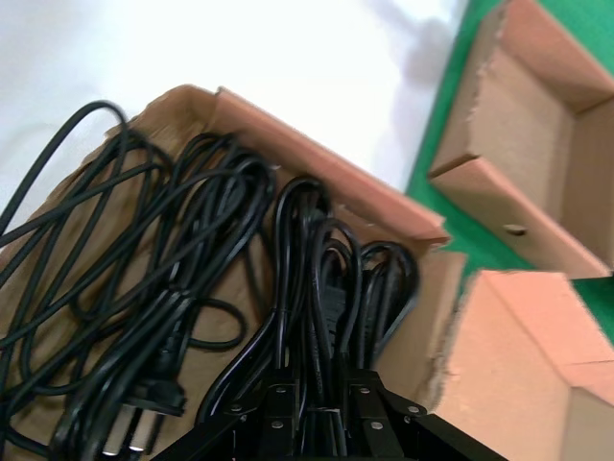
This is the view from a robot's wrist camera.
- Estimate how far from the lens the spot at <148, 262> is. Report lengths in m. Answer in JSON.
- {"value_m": 0.234}
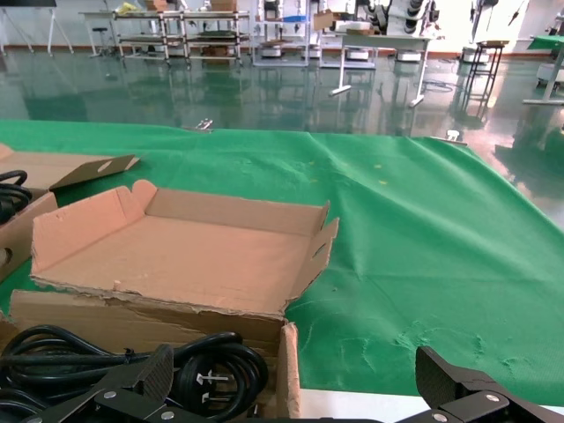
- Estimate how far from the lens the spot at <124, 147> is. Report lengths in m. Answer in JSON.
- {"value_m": 0.650}
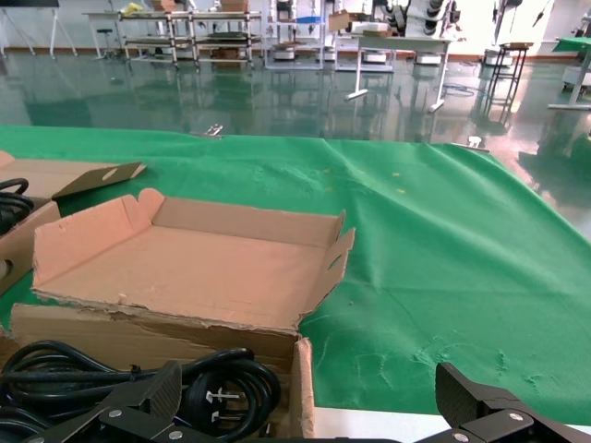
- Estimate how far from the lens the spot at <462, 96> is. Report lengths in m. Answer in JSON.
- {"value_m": 3.580}
